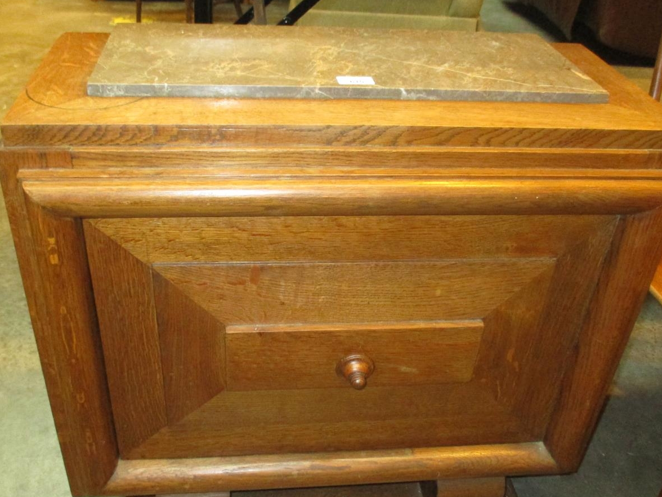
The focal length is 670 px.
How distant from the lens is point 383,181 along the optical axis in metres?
0.76

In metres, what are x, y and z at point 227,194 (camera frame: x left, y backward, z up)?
(0.11, -0.73, 0.06)

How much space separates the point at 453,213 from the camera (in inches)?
31.0

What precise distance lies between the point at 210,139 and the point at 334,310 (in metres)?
0.28

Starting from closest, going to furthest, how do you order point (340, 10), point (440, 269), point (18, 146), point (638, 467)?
point (18, 146) < point (440, 269) < point (638, 467) < point (340, 10)

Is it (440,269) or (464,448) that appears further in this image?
(464,448)

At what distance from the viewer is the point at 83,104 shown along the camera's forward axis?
29.7 inches

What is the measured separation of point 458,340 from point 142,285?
42 cm

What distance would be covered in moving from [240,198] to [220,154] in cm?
6

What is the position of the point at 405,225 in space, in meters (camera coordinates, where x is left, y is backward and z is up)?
(-0.09, -0.80, 0.03)

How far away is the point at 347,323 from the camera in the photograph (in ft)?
2.90

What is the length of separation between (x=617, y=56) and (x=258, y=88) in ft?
10.2

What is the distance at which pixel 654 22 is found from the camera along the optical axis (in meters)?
3.07

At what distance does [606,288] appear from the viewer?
88 cm

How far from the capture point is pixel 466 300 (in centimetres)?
88

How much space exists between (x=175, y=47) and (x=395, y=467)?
684 mm

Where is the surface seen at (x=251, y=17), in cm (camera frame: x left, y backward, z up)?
(23, -194, 67)

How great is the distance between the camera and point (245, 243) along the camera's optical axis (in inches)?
31.1

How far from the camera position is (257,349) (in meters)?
0.88

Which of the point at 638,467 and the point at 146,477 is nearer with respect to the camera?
the point at 146,477

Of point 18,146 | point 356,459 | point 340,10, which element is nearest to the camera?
point 18,146

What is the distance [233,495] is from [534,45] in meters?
0.89
